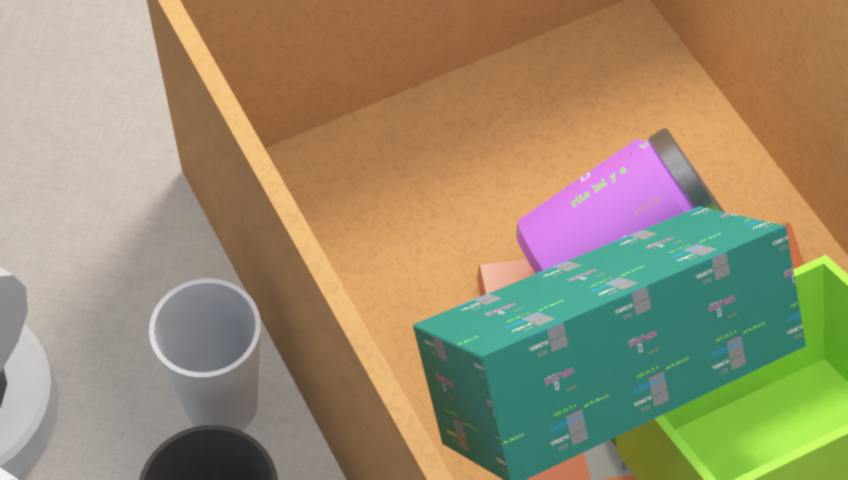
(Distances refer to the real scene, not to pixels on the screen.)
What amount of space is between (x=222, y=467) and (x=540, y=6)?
0.428 m

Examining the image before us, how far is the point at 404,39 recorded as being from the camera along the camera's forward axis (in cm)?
105.6

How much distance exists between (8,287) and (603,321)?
0.337 m

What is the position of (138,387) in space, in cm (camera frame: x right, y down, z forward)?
(-19.0, 9.8, 98.3)

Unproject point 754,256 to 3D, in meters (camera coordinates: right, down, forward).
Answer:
(0.174, 0.009, 0.781)

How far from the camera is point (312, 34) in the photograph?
99.8cm

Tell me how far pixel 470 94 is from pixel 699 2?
0.596ft

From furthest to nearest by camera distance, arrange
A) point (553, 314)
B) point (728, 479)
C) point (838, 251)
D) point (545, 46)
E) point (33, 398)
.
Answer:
point (545, 46) → point (838, 251) → point (33, 398) → point (728, 479) → point (553, 314)

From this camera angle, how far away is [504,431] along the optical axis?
2.376 ft

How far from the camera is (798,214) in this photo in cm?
106.3

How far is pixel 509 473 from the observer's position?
0.730m

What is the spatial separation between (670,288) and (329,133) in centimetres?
39.7

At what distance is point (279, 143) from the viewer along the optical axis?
3.551ft

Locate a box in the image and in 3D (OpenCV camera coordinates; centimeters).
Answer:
(609,340), at (9.3, 5.1, 74.5)

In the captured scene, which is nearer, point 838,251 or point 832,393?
point 832,393

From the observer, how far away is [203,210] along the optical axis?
105.2cm

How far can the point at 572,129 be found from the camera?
1.096 m

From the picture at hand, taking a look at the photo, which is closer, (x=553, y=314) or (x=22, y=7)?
(x=553, y=314)
